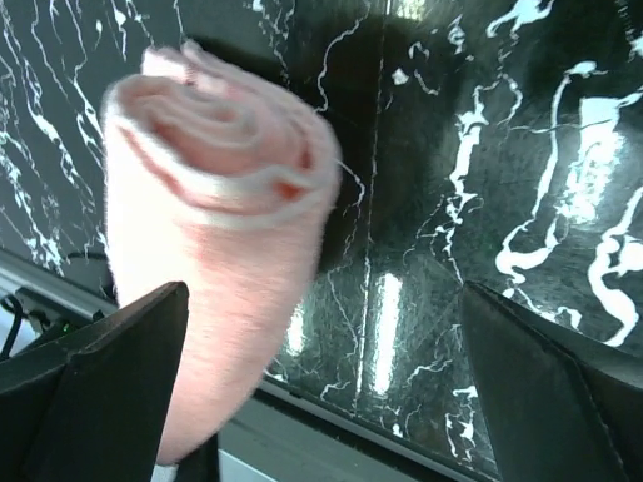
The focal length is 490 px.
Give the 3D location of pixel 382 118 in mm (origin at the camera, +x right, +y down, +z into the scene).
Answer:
(28, -57, 225)

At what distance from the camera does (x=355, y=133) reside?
236mm

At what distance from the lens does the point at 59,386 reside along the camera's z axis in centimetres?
8.0

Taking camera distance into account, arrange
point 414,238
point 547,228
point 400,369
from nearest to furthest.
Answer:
1. point 547,228
2. point 414,238
3. point 400,369

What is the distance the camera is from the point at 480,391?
13.0 centimetres

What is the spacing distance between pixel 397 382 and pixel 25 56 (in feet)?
1.102

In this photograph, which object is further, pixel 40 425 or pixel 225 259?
pixel 225 259

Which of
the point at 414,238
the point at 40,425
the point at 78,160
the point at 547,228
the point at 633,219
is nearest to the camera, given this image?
the point at 40,425

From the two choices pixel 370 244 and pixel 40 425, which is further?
pixel 370 244

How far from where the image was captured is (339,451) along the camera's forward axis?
40.4 cm

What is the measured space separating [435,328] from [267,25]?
18.3 centimetres

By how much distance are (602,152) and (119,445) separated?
188mm

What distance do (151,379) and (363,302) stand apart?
18.9 cm

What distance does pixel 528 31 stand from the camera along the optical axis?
0.176 metres

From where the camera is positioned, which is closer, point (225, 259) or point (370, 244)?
point (225, 259)

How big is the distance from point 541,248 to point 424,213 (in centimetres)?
5.6

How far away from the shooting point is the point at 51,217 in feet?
1.448

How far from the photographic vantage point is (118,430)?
102 millimetres

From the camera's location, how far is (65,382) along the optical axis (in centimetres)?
8.2

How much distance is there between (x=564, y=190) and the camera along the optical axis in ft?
0.658

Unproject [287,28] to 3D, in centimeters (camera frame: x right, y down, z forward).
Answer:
(-1.6, -9.9, 22.4)

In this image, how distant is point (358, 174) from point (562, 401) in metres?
0.176

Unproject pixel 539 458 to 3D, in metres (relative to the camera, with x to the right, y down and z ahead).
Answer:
(0.042, 0.042, 0.095)
